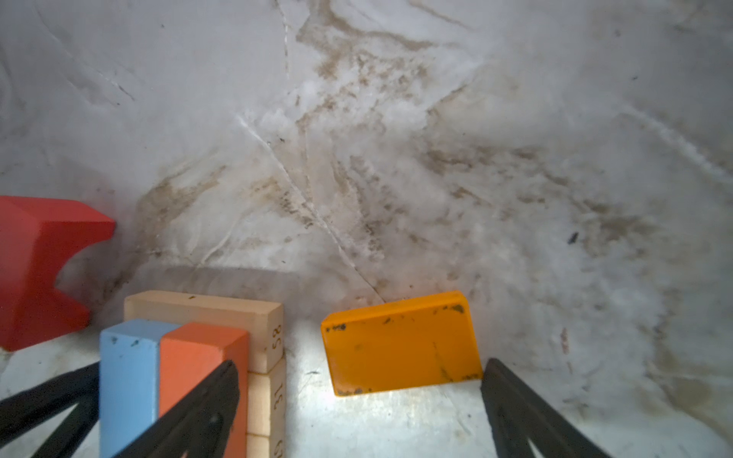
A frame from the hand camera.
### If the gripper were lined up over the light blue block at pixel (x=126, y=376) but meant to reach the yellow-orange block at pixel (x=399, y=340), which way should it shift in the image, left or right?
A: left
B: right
B

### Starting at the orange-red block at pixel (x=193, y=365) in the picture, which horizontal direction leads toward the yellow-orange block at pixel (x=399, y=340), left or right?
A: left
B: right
B

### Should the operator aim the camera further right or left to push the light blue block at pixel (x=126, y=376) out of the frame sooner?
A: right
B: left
A

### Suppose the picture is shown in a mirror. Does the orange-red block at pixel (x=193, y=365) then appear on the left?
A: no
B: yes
A

